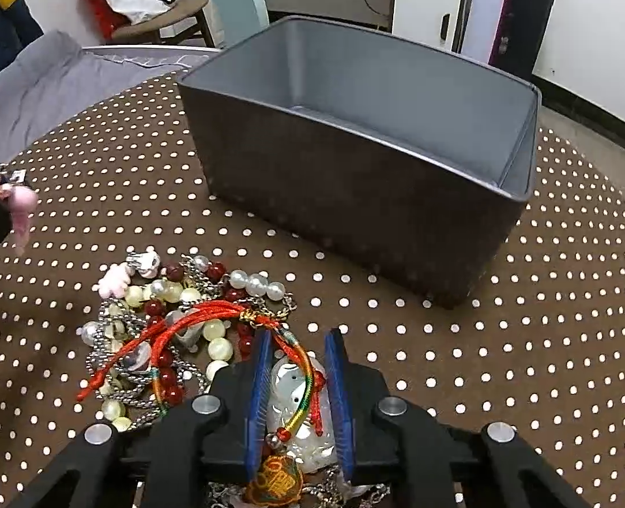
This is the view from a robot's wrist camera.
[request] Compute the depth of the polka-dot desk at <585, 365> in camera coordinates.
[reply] 0.125m
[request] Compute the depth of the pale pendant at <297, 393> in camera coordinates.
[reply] 0.109m
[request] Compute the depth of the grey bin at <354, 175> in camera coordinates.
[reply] 0.117m
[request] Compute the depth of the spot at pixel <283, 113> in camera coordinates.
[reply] 0.112m
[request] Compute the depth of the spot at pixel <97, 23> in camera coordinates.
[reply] 1.170m
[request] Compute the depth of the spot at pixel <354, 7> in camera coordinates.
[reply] 1.726m
